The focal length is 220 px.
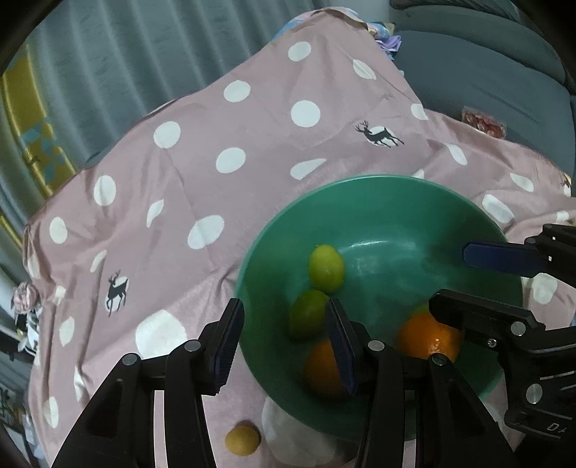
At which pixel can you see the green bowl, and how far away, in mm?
[396,215], 204 mm

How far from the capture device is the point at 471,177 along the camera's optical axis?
0.284m

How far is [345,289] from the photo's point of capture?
0.680ft

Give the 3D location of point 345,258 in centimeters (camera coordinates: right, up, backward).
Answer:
(6.2, -1.3, -22.5)

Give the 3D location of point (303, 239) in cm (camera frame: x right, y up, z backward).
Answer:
(1.6, 0.7, -21.0)

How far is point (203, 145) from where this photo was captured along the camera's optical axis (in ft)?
1.457

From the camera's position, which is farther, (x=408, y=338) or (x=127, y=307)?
(x=127, y=307)

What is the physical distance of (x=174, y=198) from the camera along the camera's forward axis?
41.2 cm

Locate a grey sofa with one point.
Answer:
[485, 72]

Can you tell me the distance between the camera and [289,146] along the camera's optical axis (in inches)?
17.27

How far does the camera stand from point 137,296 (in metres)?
0.276

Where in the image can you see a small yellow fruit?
(242, 440)

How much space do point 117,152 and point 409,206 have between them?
58.7 cm

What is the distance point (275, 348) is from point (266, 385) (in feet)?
0.162

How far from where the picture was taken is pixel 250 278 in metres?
0.162

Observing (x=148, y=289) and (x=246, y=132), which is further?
(x=246, y=132)

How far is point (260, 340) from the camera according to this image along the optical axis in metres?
0.143

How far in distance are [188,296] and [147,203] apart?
0.333m

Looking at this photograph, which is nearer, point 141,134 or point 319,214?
point 319,214

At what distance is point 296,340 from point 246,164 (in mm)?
367
